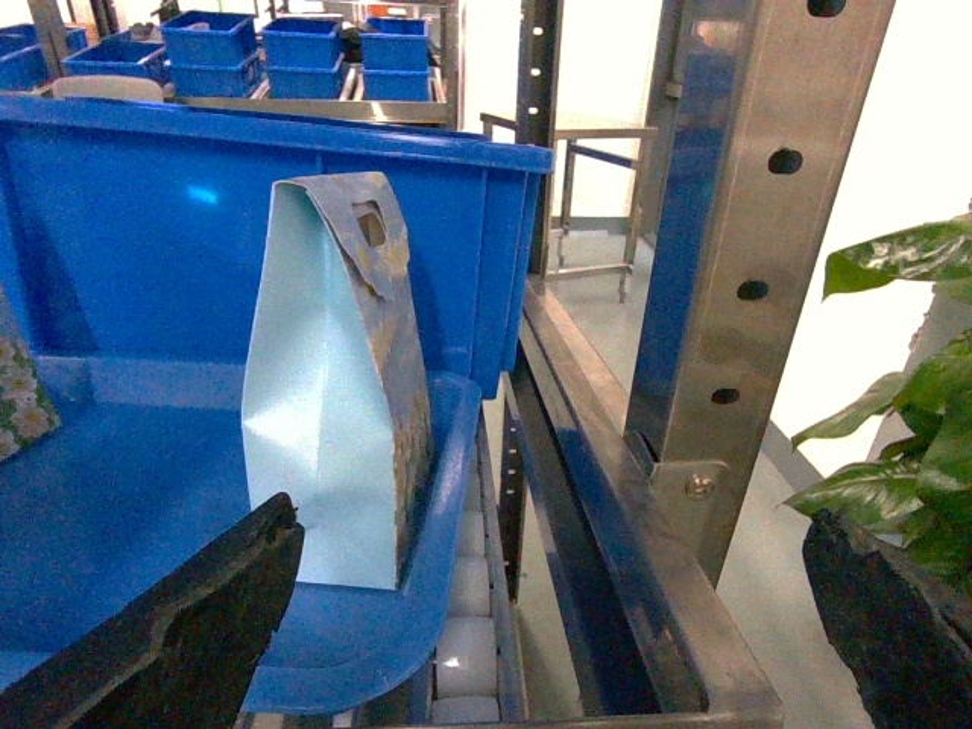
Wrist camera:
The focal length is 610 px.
Centering the tool tip on the big blue bin at <132, 211> calls for a sideways translation of 236 millimeters to the left.
The fingertips would come level with the big blue bin at <132, 211> after a forward move of 290 millimeters.
